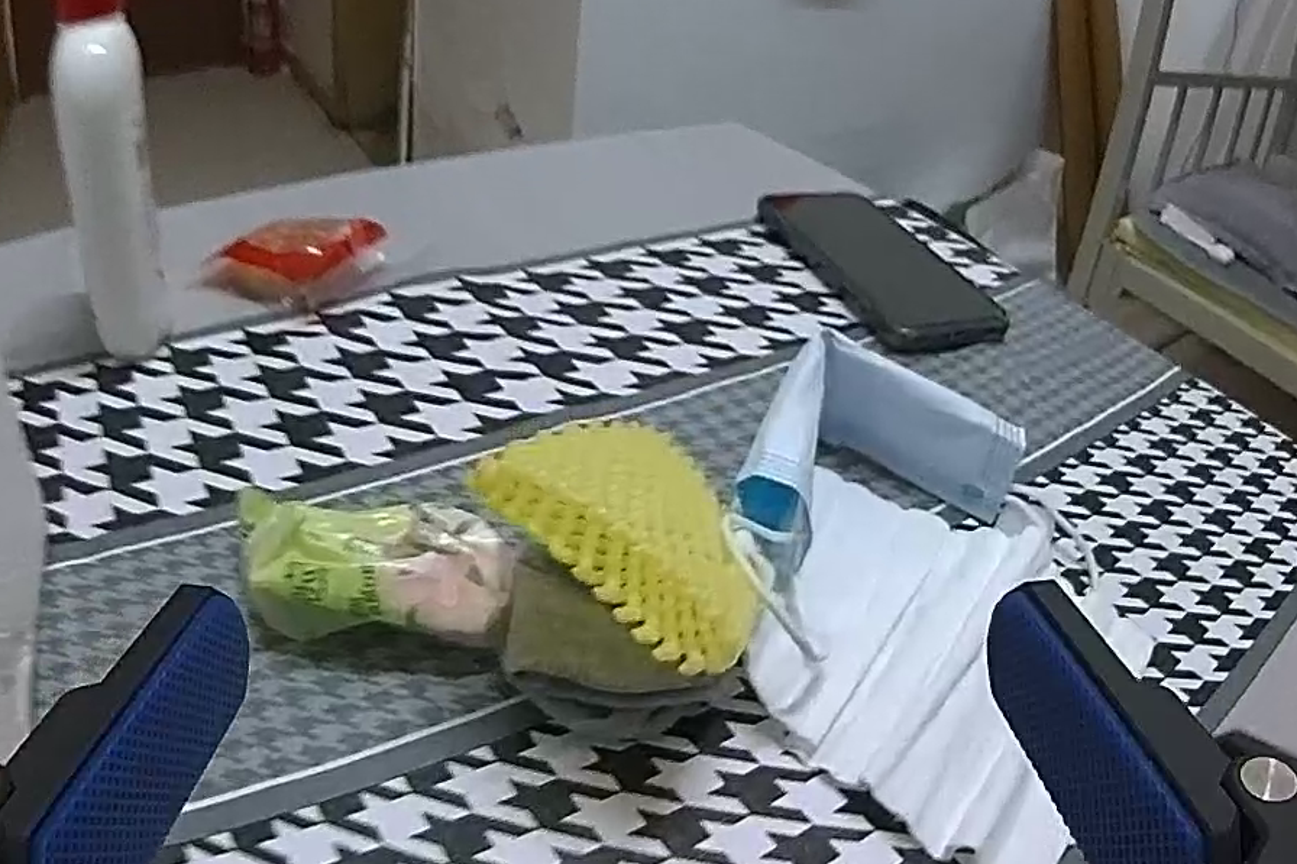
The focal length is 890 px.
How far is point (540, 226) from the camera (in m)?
0.505
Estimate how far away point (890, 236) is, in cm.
50.5
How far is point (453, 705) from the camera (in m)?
0.231
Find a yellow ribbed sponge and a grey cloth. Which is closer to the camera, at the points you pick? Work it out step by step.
Yellow ribbed sponge: pixel (613, 500), depth ≈ 20.2 cm
Grey cloth: pixel (1280, 232), depth ≈ 126.3 cm
Compare the depths: 20.2 < 126.3
Answer: yellow ribbed sponge
